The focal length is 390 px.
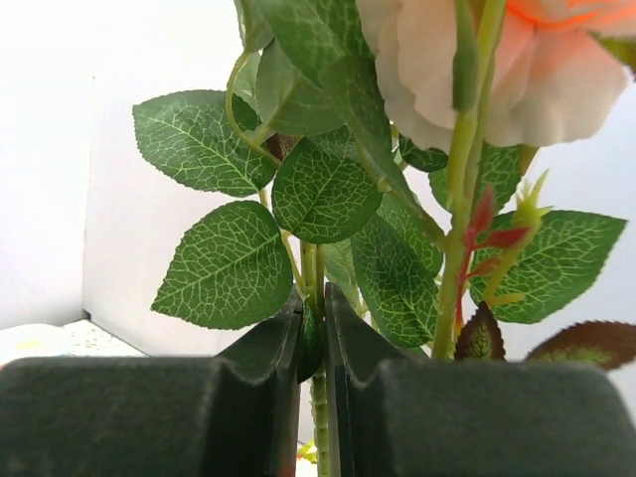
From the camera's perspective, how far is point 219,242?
107 mm

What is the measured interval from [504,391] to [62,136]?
0.928 metres

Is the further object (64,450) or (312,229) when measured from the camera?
(312,229)

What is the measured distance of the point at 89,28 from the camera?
0.754 m

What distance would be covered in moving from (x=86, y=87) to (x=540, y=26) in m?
0.913

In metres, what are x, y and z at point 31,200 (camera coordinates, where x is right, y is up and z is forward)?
(-0.557, 0.083, 0.749)

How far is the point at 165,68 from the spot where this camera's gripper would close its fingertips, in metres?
0.691

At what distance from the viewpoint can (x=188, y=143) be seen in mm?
111

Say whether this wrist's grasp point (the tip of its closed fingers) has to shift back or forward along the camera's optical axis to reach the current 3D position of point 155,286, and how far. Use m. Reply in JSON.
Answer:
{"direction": "forward", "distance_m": 0.629}

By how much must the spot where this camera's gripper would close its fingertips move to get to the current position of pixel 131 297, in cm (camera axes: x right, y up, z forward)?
(-39.0, -9.6, 66.4)

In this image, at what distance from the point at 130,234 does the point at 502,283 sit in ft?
2.660

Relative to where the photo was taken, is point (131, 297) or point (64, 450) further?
point (131, 297)

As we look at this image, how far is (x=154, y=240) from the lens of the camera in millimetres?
765

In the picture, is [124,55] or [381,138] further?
[124,55]

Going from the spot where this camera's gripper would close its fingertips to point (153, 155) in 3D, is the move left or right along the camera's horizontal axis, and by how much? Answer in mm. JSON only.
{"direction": "left", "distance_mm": 45}

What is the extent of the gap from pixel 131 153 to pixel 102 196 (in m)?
0.129

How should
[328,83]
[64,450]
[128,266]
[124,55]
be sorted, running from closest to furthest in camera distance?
1. [64,450]
2. [328,83]
3. [124,55]
4. [128,266]

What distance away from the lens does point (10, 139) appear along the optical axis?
69.2 centimetres

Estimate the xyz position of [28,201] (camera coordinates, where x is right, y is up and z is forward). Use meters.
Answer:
(-0.559, 0.080, 0.744)

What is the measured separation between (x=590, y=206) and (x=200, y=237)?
1.587 feet

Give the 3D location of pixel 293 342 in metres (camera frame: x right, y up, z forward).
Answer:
(-0.006, -0.023, 0.091)

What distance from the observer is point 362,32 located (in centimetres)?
9.4

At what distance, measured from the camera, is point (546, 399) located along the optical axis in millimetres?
32

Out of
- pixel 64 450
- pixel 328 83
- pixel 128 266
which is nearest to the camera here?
pixel 64 450

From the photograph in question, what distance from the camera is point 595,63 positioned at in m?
0.075

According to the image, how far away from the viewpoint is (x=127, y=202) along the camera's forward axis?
78.3cm

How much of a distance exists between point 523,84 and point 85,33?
2.998 feet
